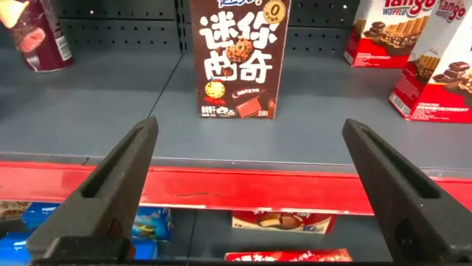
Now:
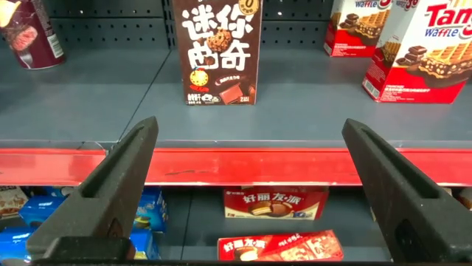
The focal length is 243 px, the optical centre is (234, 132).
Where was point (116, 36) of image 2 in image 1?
[126, 39]
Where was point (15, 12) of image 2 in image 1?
[22, 13]
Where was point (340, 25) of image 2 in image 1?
[364, 33]
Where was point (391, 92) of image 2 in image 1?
[424, 111]
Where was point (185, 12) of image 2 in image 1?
[203, 18]
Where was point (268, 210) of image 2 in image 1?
[277, 222]
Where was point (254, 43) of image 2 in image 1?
[277, 55]
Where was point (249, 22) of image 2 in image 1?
[273, 31]
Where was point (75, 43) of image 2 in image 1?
[84, 44]
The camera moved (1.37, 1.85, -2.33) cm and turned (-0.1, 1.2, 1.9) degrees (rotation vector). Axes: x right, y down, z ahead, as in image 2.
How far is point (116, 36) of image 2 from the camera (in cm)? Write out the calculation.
Match in image 1: (126, 39)
Lens distortion: small
Corrected for the turn = (126, 39) rotated by (0.1, -1.2, -1.9) degrees = (117, 41)
Shift in y = 41 − 36 = 5 px, too small to triangulate
Estimated depth ≈ 49.3 cm
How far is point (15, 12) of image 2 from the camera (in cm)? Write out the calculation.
Match in image 1: (22, 13)
Lens distortion: small
Corrected for the turn = (22, 13) rotated by (0.1, -1.2, -1.9) degrees = (9, 18)
Shift in x = 9 − 15 = -6 px, too small to triangulate
Estimated depth ≈ 36.1 cm
